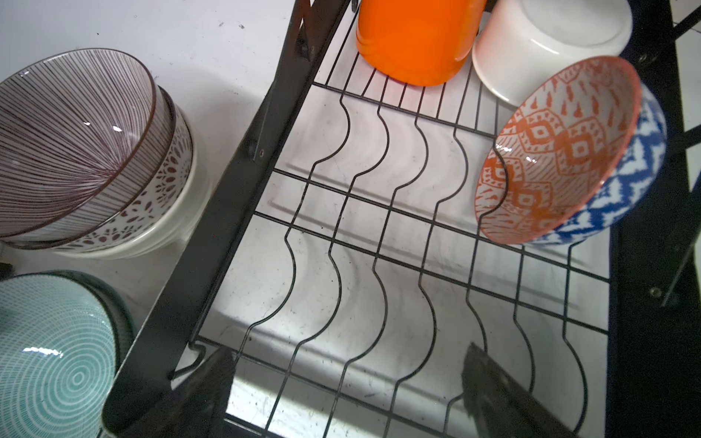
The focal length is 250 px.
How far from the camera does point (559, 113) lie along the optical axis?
194 millimetres

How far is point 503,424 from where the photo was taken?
0.071m

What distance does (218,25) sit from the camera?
286mm

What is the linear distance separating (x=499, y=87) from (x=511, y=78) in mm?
11

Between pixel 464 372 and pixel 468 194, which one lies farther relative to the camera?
pixel 468 194

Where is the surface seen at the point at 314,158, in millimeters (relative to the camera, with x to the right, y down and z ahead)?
(-32, -51, 224)

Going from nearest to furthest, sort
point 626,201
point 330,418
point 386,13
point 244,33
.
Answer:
point 626,201, point 330,418, point 386,13, point 244,33

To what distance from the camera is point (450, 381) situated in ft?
0.611

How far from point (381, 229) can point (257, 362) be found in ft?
0.428

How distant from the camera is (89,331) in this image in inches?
6.69

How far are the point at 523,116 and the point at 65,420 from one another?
1.236ft

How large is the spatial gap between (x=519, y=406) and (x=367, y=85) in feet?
0.822

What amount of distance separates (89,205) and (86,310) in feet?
0.307

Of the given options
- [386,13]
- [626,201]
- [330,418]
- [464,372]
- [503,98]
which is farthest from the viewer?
[503,98]

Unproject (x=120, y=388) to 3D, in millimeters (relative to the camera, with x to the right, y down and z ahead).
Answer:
(-116, 80, 126)

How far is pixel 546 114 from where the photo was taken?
0.649 feet

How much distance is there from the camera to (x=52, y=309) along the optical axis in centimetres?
16.4

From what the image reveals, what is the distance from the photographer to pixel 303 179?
213mm

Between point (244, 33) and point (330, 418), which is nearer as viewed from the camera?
point (330, 418)

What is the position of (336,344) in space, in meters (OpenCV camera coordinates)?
(-0.010, 0.087, 0.186)

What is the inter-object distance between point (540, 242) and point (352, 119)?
0.571 ft

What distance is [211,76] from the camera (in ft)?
0.870

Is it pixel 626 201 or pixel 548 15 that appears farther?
pixel 548 15
